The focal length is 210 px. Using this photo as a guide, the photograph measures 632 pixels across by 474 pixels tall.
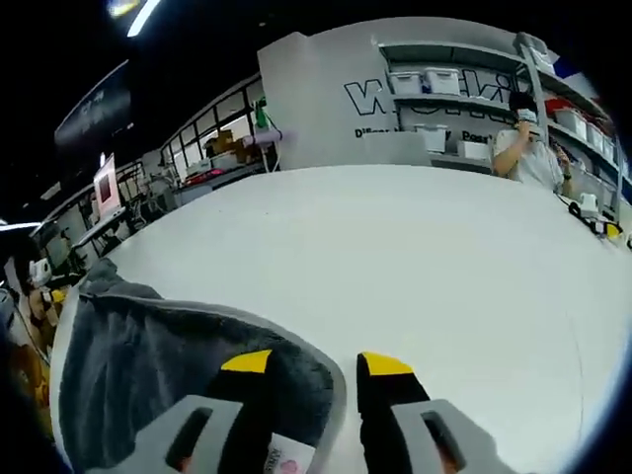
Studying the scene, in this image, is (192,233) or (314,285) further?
(192,233)

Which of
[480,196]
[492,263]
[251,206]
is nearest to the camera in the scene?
[492,263]

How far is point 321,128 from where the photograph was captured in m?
2.306

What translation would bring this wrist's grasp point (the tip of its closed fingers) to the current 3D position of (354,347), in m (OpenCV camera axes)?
(0.015, 0.012, 0.011)

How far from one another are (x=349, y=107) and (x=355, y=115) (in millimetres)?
127

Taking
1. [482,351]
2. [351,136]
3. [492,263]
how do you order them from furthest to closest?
[351,136], [492,263], [482,351]

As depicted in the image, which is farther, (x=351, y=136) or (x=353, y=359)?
(x=351, y=136)

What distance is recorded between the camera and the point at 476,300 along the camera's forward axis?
0.475 ft

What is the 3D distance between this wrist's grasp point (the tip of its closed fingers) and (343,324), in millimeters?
33

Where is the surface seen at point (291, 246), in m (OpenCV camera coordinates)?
(-0.035, -0.011, 0.287)

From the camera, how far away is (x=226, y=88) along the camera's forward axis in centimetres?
283.6

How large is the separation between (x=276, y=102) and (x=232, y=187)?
6.993 feet

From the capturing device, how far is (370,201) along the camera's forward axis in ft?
1.310

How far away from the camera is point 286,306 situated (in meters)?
0.188

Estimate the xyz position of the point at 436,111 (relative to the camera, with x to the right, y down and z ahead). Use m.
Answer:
(1.310, -1.569, 1.592)

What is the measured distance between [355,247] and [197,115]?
5.595m

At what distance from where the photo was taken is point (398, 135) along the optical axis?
1.118 metres

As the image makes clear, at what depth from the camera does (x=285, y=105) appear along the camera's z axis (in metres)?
2.220

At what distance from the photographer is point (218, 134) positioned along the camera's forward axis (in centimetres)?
233.5

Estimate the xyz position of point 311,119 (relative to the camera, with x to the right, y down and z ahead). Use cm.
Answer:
(-7.4, -172.2, 226.8)

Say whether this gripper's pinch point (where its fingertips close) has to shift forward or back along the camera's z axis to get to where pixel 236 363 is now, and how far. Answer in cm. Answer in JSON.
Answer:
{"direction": "back", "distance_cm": 4.4}

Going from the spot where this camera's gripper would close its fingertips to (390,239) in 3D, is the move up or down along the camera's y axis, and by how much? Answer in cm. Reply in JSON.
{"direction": "up", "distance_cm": 7.5}

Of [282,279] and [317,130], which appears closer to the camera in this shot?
[282,279]

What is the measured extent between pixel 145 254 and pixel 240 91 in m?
4.176

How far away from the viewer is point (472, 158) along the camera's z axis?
1279mm

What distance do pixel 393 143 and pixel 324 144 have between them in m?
1.519

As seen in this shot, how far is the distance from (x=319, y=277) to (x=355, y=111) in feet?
8.393
